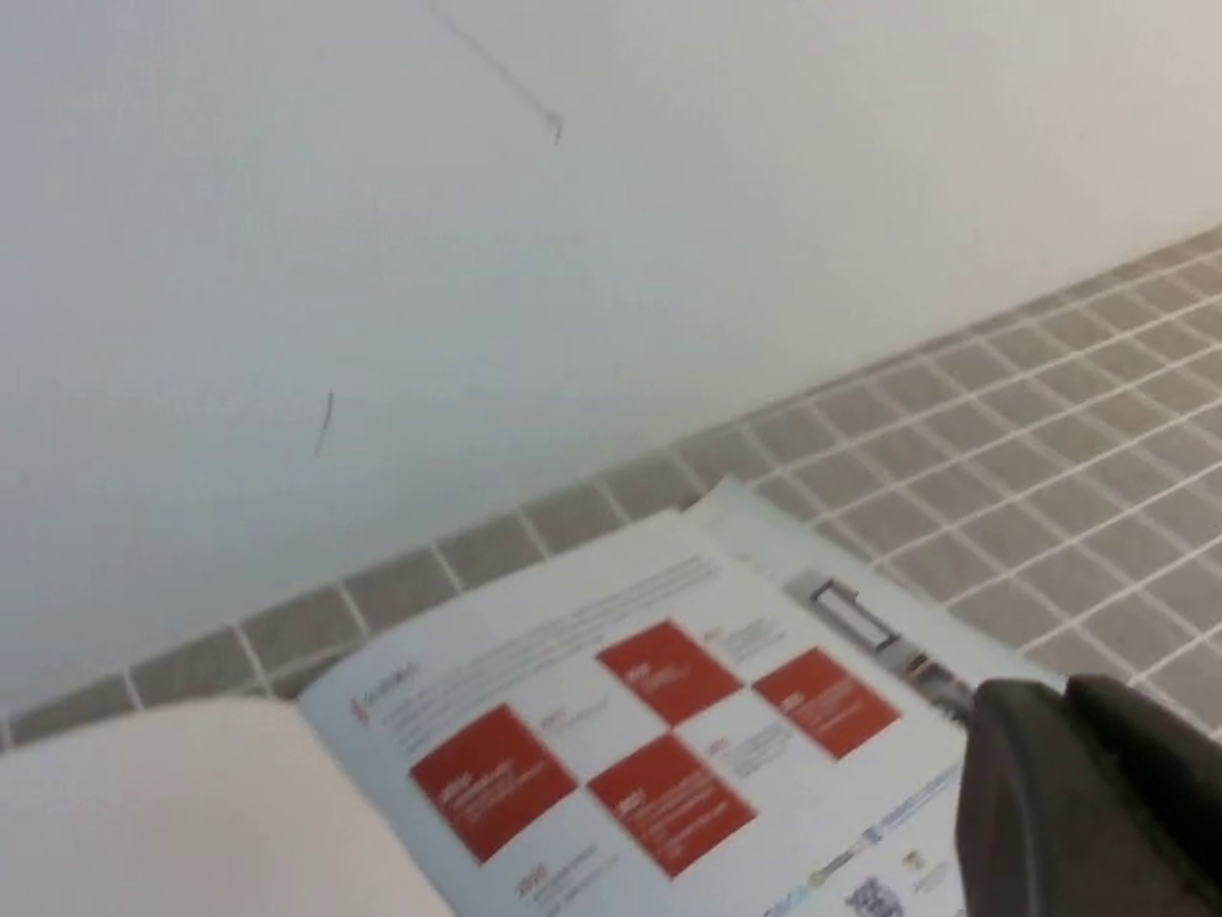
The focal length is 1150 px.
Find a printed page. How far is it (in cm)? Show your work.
Position in the image: (625, 730)
Endpoints: (306, 715), (940, 715)
Span in the image = 940 − 306 = 634 px
Actual span ≈ 28.7 cm
Depth = focal length × actual span ÷ span in the image = 1150 × 28.7 ÷ 634 = 52.1 cm
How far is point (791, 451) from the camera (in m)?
0.717
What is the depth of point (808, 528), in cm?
64.7
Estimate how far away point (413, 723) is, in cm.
50.6
